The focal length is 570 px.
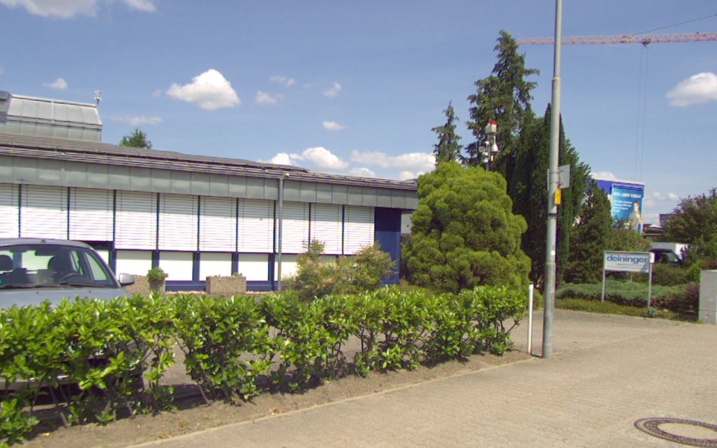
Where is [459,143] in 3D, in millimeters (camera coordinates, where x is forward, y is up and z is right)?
(22538, 2939, 3762)

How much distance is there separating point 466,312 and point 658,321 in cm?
714

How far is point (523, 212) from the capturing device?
705 inches

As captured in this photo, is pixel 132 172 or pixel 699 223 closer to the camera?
pixel 132 172

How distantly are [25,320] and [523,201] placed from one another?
52.2ft

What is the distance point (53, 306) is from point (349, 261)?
10.9 meters

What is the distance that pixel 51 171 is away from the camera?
1306 cm

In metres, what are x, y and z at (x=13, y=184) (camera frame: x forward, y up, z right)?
(12.92, 0.93, -8.31)

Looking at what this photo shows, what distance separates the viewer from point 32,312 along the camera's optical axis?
388 centimetres

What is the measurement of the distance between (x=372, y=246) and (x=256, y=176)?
3.77m

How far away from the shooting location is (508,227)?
14.9 meters

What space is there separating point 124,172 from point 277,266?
5018mm

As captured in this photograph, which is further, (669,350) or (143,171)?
(143,171)

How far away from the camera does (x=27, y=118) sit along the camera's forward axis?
19.8 meters

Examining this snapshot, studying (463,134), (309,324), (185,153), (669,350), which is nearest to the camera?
(309,324)

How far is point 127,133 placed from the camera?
190 feet

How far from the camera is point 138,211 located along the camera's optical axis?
14.4 metres

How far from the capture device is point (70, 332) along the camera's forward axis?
395 cm

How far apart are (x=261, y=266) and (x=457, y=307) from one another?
9.78 m

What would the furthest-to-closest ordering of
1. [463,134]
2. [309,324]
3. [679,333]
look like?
[463,134]
[679,333]
[309,324]

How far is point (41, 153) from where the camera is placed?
505 inches

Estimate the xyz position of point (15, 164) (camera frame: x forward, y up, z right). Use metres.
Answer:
(12.64, 1.36, -8.08)

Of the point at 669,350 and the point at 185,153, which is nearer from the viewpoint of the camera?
the point at 669,350
